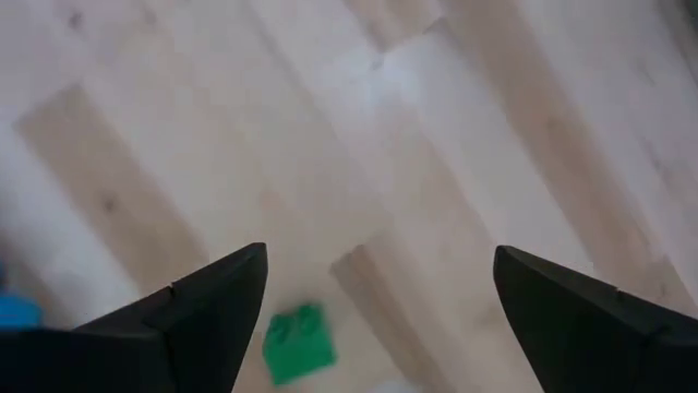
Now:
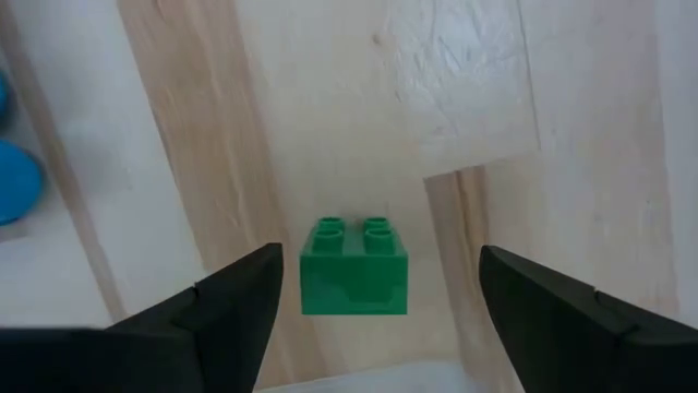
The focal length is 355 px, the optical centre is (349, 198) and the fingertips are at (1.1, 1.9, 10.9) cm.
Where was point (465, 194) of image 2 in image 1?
[359, 269]
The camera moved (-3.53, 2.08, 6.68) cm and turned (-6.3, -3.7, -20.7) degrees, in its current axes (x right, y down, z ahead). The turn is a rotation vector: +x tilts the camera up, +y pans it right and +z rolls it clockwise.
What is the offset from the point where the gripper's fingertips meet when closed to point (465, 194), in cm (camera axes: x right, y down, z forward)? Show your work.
In image 1: (359, 269)
Lens distortion: small
With the camera's turn undone = (359, 269) rotated by (6.3, 3.7, 20.7) degrees = (363, 233)
Parallax in x = 363 - 465 = -102 px
Pixels from centre = 363 - 349 = 14 px
Depth = (focal length * move right - pixels from centre * move ahead) / parallax = (355 * (-3.53) - 14 * 6.68) / (-102) = (-1253.15 - 93.52) / (-102) = -1346.67 / (-102) = 13.2 cm
Right of the camera = (x - centre x) * depth / focal length = (465 - 349) * 13.2 / 355 = 4.3 cm
Down from the camera = (y - centre y) * depth / focal length = (194 - 198) * 13.2 / 355 = -0.1 cm
From the fingertips = (right, down, depth) - fingertips = (4.3, -0.1, 13.2) - (1.1, 1.9, 10.9) = (3.2, -2.0, 2.3) cm
If I closed now, would that point be between the fingertips? no
